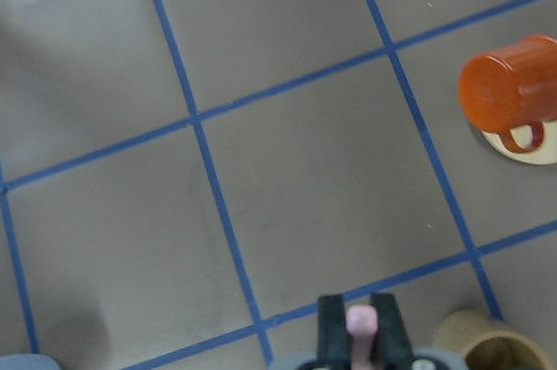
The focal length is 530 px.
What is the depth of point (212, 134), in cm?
60.3
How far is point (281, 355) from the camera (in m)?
0.554
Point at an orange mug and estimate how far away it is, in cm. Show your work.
Position in the image: (517, 85)
Edges: (481, 130), (556, 40)
Apparent size = √((556 - 481)² + (130 - 40)²) = 117 px
True size ≈ 9.5 cm
Depth = focal length × true size / apparent size = 530 × 9.5 / 117 = 43.0 cm
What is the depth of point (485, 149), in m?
0.572
